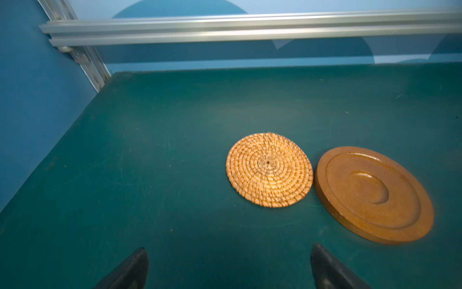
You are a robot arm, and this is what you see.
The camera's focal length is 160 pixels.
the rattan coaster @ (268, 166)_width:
104 mm
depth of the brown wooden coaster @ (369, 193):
176 mm
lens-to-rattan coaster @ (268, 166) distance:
201 mm
